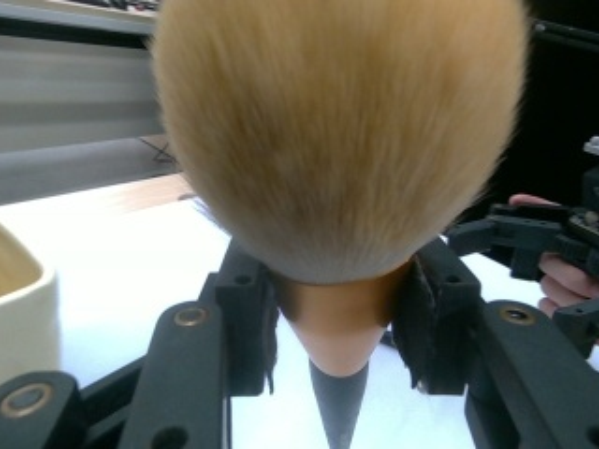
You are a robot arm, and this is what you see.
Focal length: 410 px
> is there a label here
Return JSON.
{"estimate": false}
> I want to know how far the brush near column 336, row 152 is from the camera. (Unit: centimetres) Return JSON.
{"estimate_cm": 5.5}
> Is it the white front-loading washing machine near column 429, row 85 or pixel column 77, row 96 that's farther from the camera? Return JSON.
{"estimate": null}
